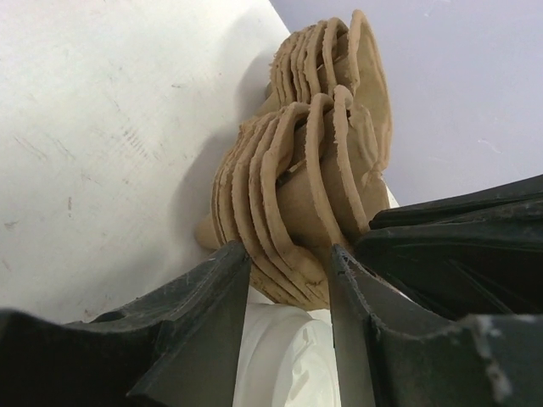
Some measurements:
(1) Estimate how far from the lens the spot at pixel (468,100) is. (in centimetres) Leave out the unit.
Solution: 41.5
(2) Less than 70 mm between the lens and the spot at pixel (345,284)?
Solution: nope
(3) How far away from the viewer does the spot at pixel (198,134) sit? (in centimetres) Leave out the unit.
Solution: 24.5
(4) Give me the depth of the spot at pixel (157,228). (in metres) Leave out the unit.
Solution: 0.205
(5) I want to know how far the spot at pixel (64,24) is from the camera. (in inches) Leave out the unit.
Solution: 7.7
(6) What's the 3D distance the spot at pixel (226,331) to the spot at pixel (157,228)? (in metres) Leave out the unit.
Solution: 0.109
